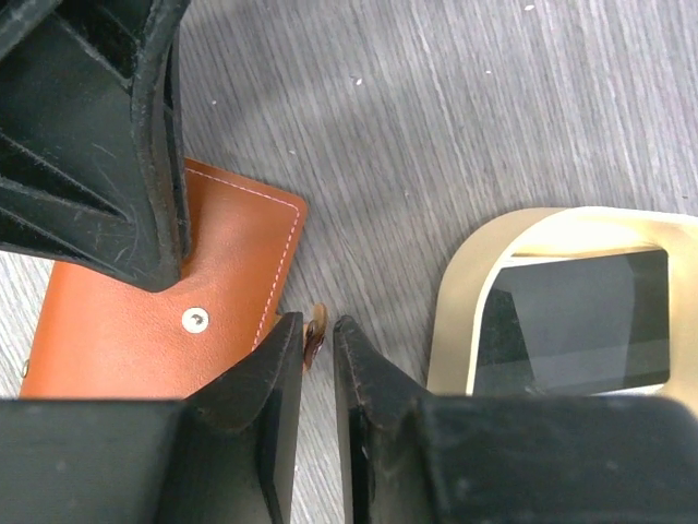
how about the spot at pixel <122, 433>, is it farther than 1 centimetre from the camera
Yep.

distance from camera to the spot at pixel <160, 248>? [centimetres] Just the number.
13

How far away does the spot at pixel <358, 68> sit from the point where this was shot? [centimetres] Just the number.
17

Is the spot at pixel <328, 306> more than 10 centimetres from where the picture was taken?
Yep.

Find out if the spot at pixel <135, 224> is farther than 20 centimetres from the camera
Nope.

Looking at this photo, what's the depth of the spot at pixel <374, 300>? [centimetres] Just the number.
19

